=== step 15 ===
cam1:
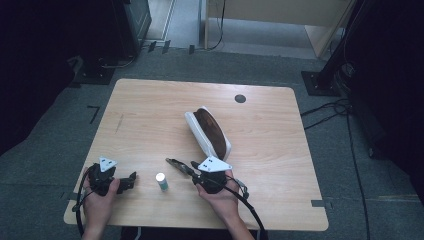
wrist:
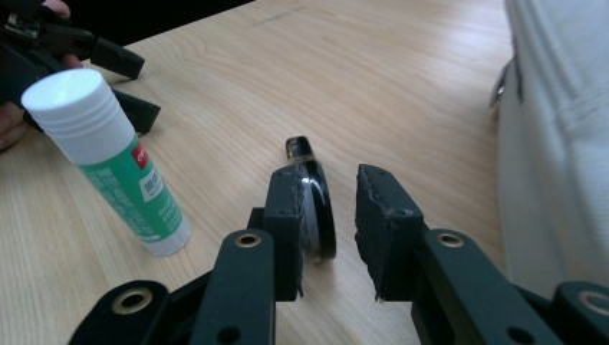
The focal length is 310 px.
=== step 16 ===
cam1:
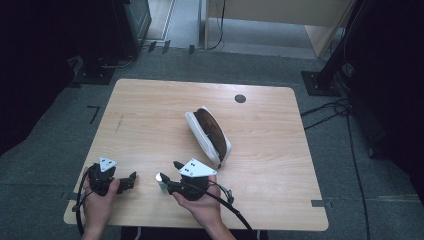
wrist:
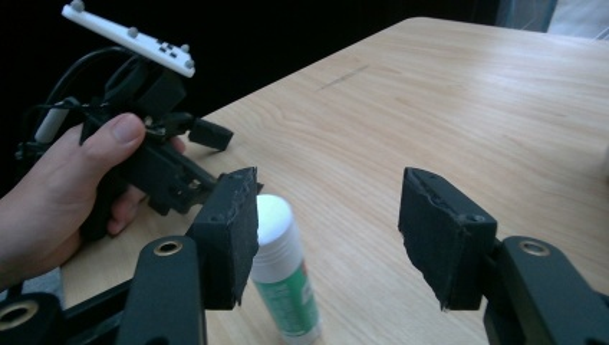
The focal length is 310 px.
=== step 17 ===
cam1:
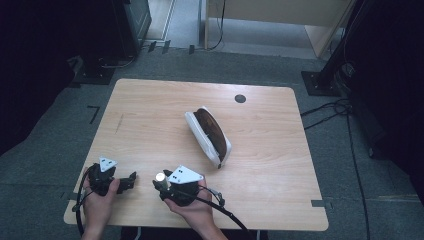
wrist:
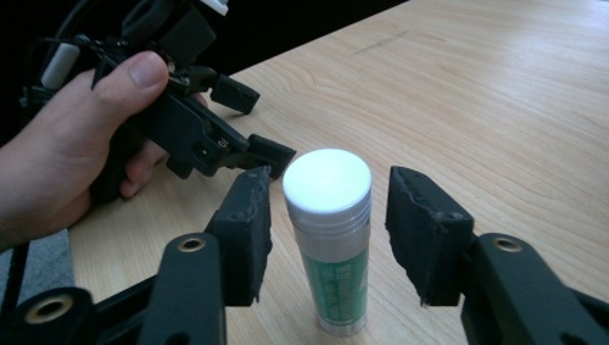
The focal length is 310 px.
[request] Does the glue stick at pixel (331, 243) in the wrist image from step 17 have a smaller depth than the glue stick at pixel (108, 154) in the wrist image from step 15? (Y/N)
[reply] Y
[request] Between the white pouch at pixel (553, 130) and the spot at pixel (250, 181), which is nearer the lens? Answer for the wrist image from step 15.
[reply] the white pouch at pixel (553, 130)
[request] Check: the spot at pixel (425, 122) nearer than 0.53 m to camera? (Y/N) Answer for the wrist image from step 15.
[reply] Y
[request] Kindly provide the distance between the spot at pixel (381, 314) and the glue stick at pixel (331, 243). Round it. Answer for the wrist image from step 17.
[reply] 0.08 m
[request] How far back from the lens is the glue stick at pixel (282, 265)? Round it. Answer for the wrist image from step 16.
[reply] 0.12 m
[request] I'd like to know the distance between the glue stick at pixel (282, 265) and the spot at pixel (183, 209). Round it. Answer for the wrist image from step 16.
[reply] 0.11 m
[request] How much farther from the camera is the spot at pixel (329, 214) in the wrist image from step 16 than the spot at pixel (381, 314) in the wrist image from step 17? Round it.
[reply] 0.09 m
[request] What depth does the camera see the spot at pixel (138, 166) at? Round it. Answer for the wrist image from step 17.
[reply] 0.22 m
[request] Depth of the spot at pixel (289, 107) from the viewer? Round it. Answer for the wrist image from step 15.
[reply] 0.25 m
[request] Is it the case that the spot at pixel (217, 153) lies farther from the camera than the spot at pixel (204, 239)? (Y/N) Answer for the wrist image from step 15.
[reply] Y
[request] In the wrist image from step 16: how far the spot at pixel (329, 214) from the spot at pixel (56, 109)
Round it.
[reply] 0.21 m
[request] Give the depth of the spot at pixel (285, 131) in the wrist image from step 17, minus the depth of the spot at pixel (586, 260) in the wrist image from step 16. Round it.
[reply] 0.09 m
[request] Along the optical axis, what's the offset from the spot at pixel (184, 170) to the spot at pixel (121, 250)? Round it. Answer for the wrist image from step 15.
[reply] -0.04 m
